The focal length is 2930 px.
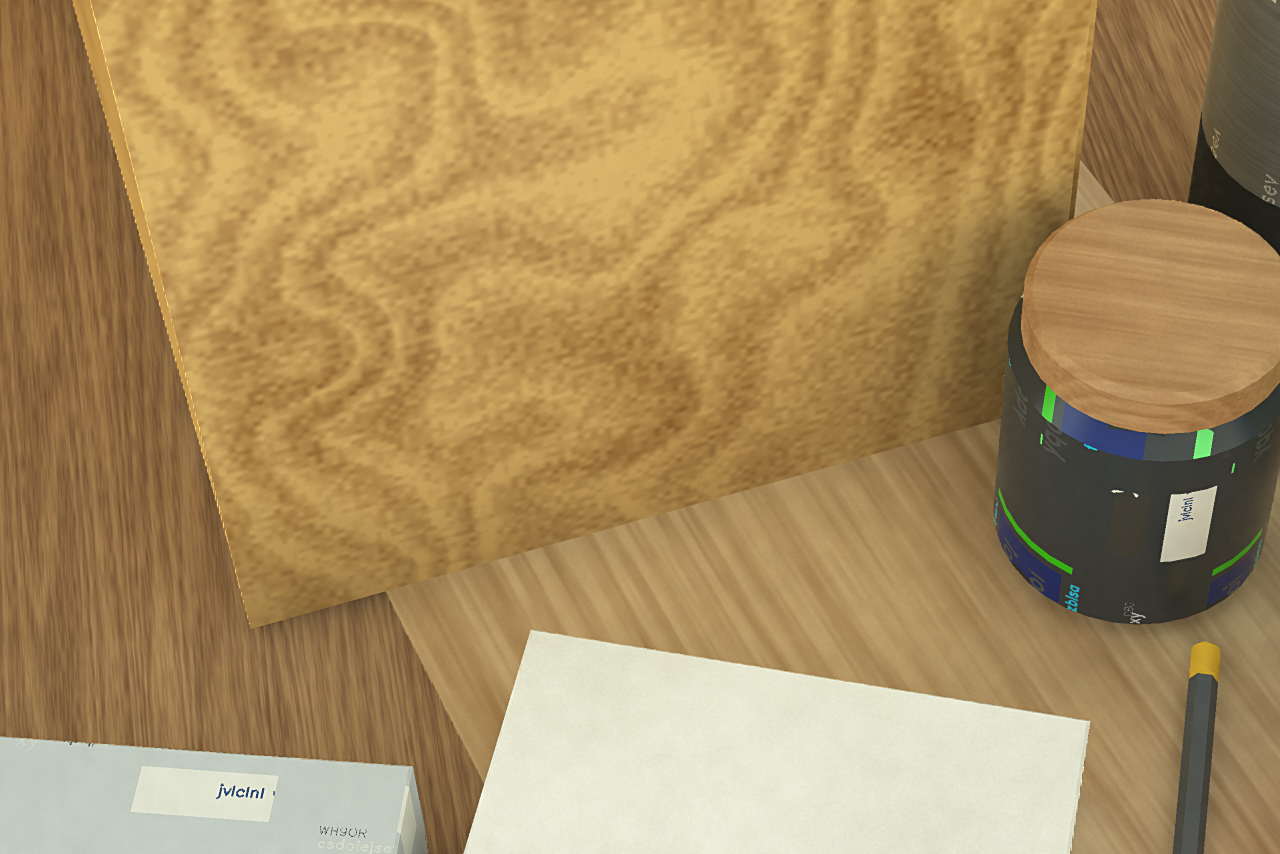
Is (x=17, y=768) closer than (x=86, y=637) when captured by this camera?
Yes

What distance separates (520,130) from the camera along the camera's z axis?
0.66 m

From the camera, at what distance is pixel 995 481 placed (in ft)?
2.60

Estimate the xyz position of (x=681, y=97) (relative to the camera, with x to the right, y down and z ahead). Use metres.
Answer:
(0.010, -0.076, 0.672)

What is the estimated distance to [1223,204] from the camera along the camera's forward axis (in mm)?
818

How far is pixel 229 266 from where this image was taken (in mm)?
668

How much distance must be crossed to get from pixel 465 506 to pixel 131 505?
0.336 feet

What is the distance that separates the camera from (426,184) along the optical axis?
0.67 meters

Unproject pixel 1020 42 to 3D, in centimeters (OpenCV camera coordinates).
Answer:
(9.0, -9.1, 69.4)

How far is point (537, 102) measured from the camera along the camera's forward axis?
0.66 m

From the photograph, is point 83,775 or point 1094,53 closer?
point 83,775

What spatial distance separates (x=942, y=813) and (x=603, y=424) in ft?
0.45

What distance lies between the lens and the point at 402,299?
2.277 ft

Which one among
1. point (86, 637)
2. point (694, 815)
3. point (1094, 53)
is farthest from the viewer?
point (1094, 53)

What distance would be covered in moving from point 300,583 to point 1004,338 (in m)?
0.20

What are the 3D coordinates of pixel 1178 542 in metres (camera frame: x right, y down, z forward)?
(0.134, 0.029, 0.727)

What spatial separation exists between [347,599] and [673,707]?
0.11 meters

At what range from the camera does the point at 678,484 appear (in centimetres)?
78.3

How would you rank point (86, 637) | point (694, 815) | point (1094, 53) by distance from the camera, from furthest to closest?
point (1094, 53), point (86, 637), point (694, 815)

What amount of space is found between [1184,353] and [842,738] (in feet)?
0.40

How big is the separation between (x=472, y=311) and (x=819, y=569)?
0.429ft

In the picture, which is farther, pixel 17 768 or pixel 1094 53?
pixel 1094 53

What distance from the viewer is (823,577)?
0.78 meters
